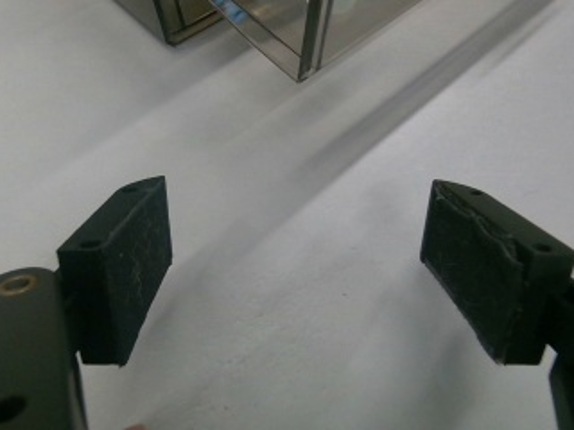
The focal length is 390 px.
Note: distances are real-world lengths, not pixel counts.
distance from pixel column 451, row 395 to pixel column 228, row 103 is roughly 12.1 cm
Of pixel column 295, row 217 and pixel column 228, row 103, the one in front from the camera's view is pixel column 295, row 217.
The distance separating pixel column 72, row 196 and pixel column 533, row 187 is roughly 15.6 cm.
The depth of pixel column 451, row 395 is 10.2 cm.
The z-distance from the camera to pixel column 72, row 196 is 12.9 cm.
The distance from the camera to pixel column 180, row 203 is 12.8 cm.
The estimated depth of pixel column 533, row 187 from the camera is 13.3 cm.
